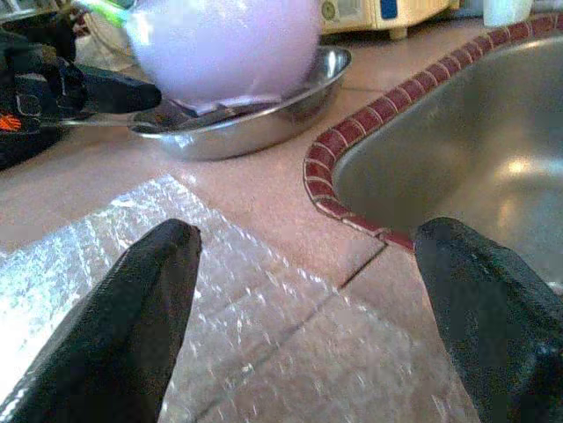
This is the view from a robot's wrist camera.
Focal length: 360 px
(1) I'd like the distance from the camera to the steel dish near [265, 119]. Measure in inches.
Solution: 8.7 in
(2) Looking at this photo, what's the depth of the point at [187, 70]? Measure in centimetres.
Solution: 22.7 cm
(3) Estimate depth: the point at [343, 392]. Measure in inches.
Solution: 3.7 in
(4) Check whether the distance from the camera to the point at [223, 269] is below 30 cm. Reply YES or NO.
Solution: YES
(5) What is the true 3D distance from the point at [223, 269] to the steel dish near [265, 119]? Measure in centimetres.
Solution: 10.9 cm
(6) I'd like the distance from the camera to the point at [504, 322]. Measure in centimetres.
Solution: 6.4 cm
